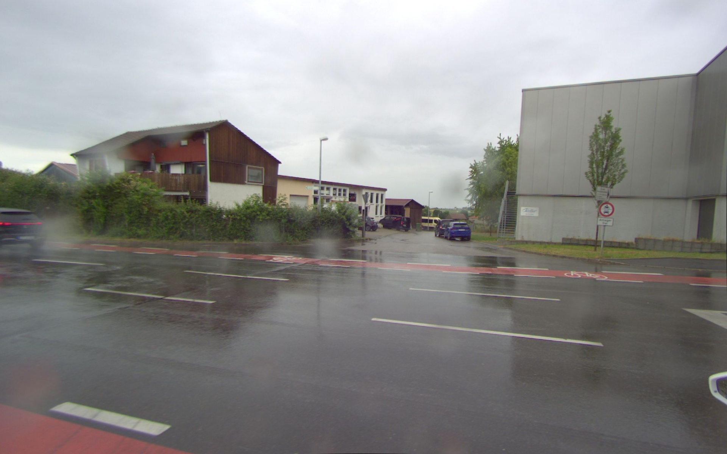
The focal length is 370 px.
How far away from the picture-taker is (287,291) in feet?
70.8

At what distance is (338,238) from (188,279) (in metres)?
8.99

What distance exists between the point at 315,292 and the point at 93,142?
26.4 metres

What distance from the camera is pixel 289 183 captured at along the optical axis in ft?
120

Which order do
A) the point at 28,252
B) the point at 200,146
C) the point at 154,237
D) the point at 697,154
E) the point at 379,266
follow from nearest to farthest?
1. the point at 379,266
2. the point at 28,252
3. the point at 154,237
4. the point at 697,154
5. the point at 200,146

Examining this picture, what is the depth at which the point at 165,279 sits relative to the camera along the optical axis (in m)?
19.4

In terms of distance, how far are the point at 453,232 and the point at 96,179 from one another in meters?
23.9

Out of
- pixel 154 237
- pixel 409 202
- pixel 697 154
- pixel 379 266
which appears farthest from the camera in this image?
pixel 409 202

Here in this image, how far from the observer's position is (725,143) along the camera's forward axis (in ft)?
62.4

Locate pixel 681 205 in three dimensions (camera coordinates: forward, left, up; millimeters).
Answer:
(23974, -20258, 1495)

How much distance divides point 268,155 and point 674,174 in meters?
30.3

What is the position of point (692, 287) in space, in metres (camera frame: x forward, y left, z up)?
(8.54, -7.47, -1.27)

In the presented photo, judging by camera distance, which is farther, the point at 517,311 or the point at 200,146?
the point at 200,146

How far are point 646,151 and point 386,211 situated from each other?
4044cm

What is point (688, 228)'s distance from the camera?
23.3m

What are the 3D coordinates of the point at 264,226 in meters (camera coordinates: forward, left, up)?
(20.83, 5.67, 0.15)

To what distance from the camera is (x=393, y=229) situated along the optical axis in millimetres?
44365

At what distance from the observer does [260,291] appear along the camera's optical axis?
2065cm

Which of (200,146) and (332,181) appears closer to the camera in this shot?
(200,146)

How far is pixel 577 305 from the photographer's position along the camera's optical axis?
2618cm

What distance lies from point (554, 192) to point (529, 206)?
1.90 metres

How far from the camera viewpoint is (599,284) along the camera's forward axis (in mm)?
15208

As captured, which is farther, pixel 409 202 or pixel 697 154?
pixel 409 202
